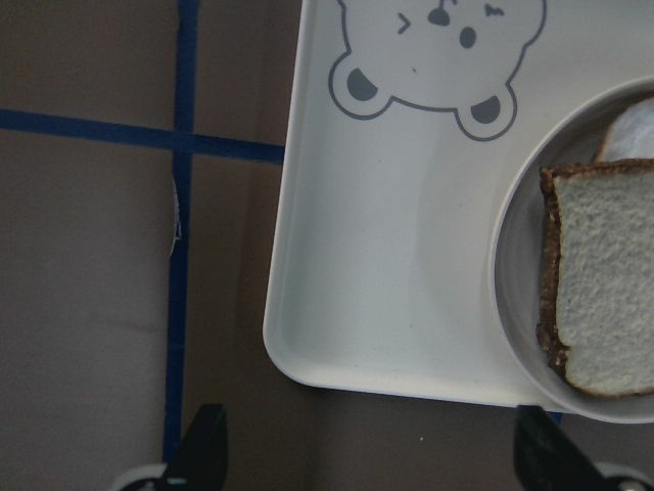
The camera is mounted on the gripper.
The forward distance from the fingertips along the gripper's pointing direction to the bread at (x=603, y=276) is 0.095 m.
The bread at (x=603, y=276) is positioned to the gripper's right.
Relative to my fingers, the plate at (x=515, y=276) is on my right.
